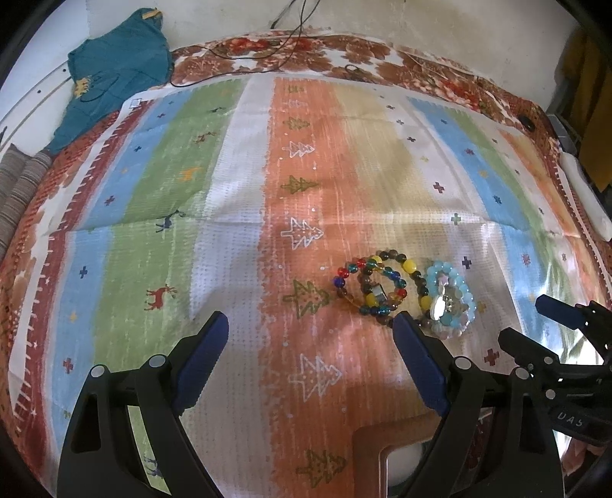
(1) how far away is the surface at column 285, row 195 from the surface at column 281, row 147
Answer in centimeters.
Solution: 8.7
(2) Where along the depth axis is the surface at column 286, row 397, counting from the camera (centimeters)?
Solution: 15.3
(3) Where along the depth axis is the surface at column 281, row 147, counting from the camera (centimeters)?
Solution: 29.1
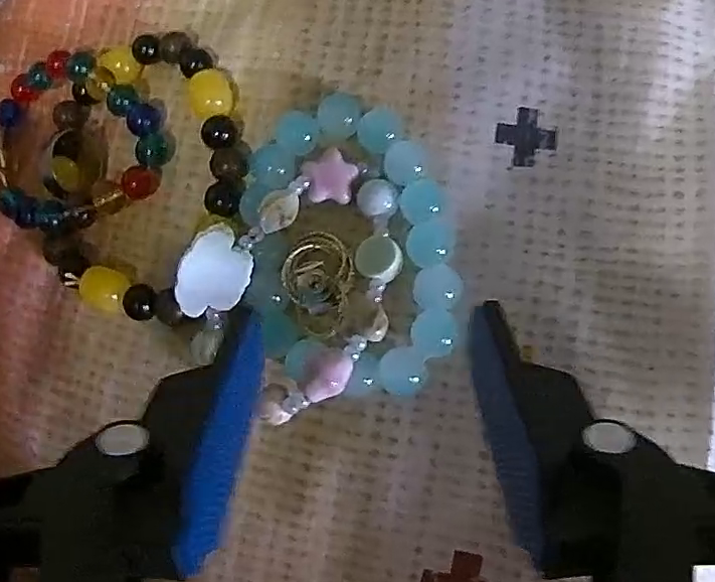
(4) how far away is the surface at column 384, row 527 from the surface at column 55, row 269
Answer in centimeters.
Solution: 11.1
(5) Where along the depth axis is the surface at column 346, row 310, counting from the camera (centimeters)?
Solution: 14.7
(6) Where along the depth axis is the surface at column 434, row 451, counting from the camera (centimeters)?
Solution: 14.2
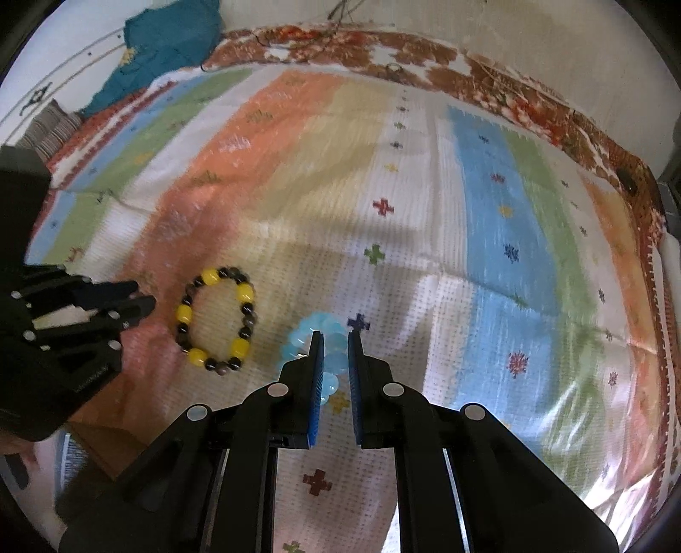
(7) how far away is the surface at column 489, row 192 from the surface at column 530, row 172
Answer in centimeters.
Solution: 14.7
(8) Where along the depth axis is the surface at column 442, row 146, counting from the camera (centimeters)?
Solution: 29.5
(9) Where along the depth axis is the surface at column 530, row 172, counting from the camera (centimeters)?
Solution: 30.9
